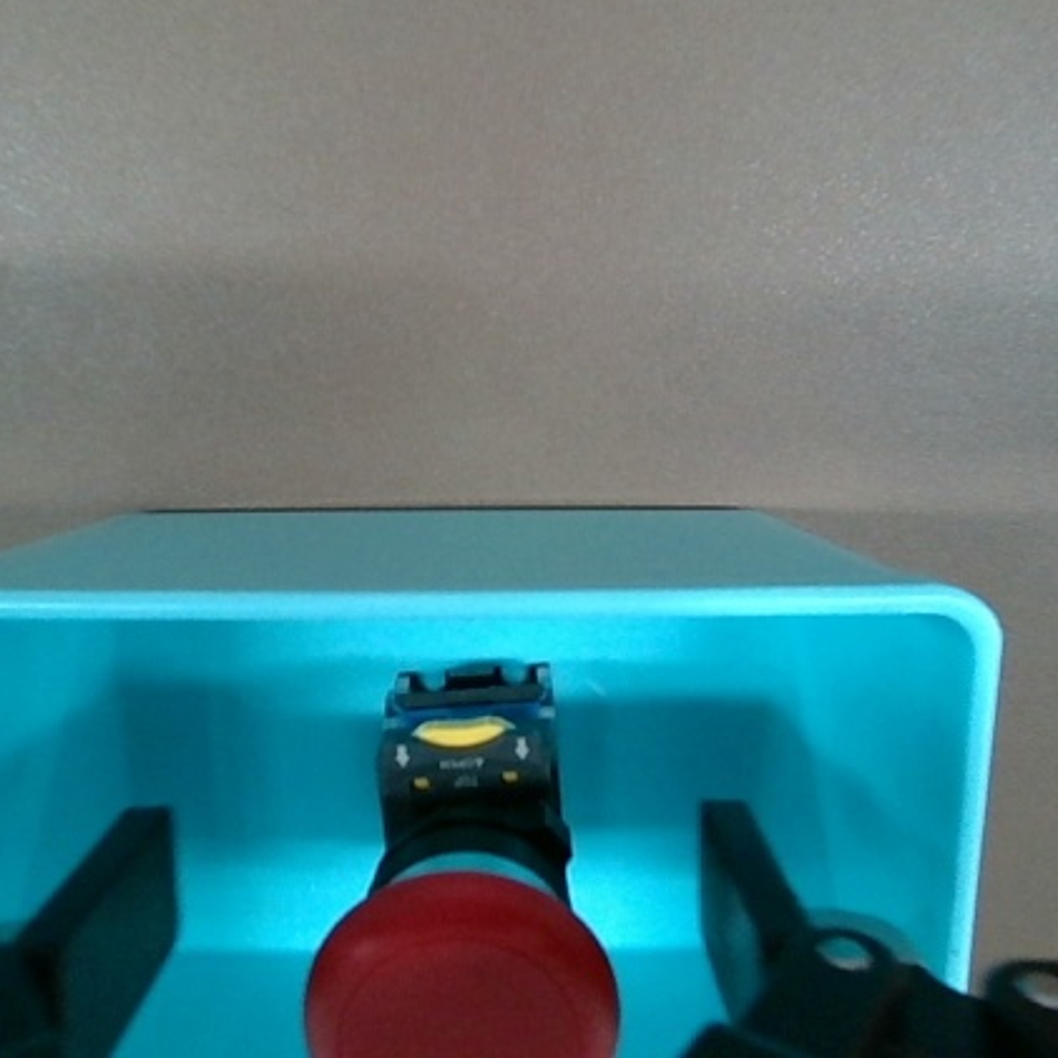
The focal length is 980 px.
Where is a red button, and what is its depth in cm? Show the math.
Position in the image: (453, 963)
Edges: (315, 965), (606, 965)
Apparent span = 606 − 315 = 291 px
Real span ≈ 3.6 cm
Distance = focal length × real span / apparent span = 980 × 3.6 / 291 = 12.1 cm
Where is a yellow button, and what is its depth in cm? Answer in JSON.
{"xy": [448, 732], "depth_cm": 15.6}
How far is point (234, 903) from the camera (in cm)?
21.0
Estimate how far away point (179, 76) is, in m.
0.176
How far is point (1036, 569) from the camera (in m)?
0.193
